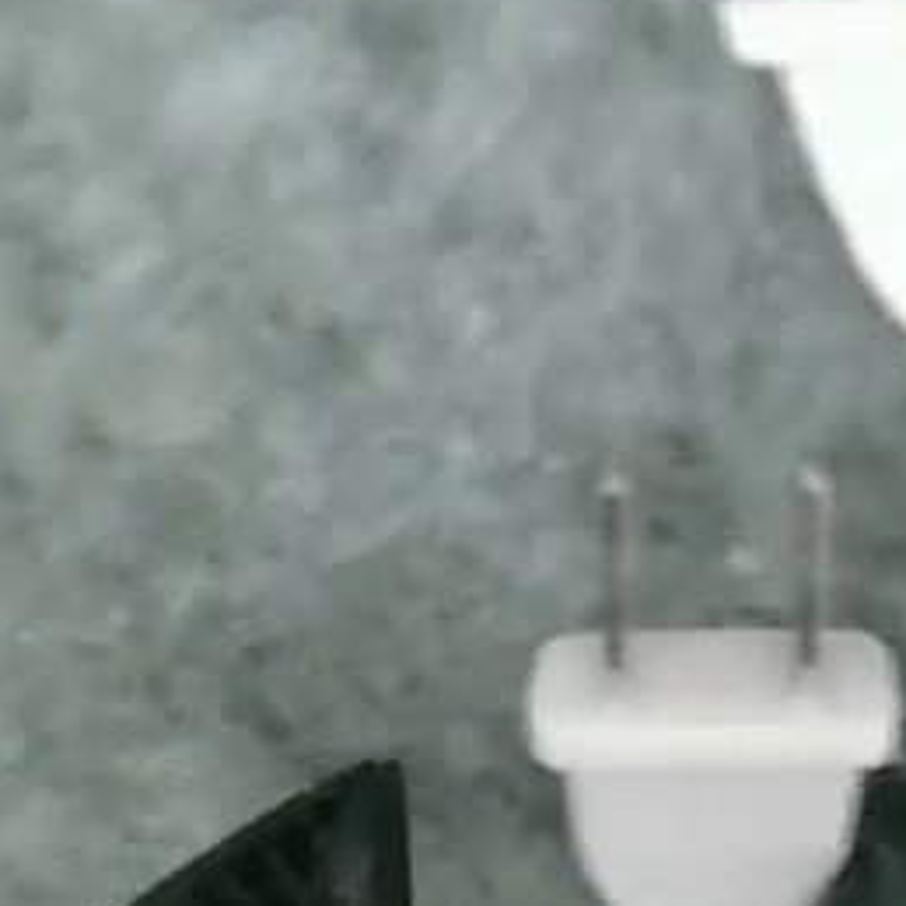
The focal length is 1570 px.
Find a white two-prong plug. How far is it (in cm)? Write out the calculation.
Location: (715, 753)
Edge pixels: (575, 840), (902, 724)
Size in the image = √((902 − 575)² + (840 − 724)²) = 347 px
Real size ≈ 2.3 cm
Depth = focal length × real size ÷ size in the image = 1570 × 2.3 ÷ 347 = 10.4 cm
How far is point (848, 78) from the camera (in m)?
0.082
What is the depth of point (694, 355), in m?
0.102
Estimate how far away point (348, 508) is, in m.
0.109
